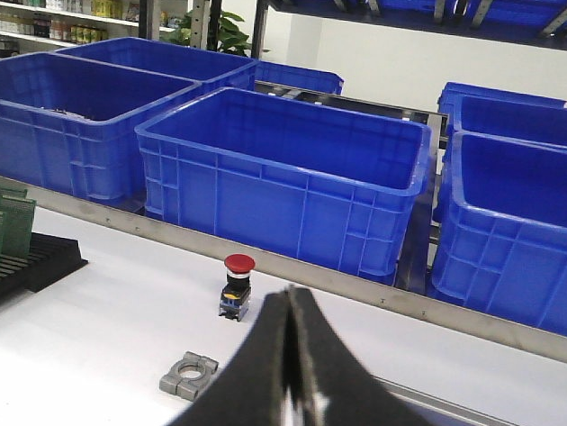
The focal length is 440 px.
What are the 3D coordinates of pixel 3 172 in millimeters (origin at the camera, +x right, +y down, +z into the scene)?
(-513, -74, 816)

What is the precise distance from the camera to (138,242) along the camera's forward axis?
2.309ft

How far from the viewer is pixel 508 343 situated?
1.809 feet

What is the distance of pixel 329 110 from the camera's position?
786mm

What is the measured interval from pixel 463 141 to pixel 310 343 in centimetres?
71.4

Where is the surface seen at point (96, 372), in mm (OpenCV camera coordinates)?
(-185, 157, 445)

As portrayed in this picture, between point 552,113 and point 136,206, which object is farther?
point 552,113

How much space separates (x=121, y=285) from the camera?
586 millimetres

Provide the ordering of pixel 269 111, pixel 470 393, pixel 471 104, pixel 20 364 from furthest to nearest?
pixel 471 104 → pixel 269 111 → pixel 470 393 → pixel 20 364

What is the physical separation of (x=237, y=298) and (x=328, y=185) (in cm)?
18.0

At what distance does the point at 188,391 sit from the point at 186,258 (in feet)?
0.909

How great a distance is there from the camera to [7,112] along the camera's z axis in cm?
73.9

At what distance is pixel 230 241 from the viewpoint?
0.655 meters

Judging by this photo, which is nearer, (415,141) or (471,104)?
(415,141)

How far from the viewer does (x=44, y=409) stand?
0.399 metres

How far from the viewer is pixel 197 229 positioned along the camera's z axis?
0.677m

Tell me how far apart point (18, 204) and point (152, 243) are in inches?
8.17

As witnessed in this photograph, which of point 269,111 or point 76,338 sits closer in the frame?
point 76,338

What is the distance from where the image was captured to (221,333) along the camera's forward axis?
0.520m

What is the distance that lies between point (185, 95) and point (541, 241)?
66.2cm

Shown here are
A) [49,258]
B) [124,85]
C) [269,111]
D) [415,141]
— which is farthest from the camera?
[124,85]

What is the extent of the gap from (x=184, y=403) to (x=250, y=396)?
39.3 centimetres

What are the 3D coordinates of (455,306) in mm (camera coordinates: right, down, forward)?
(216, 117, 557)
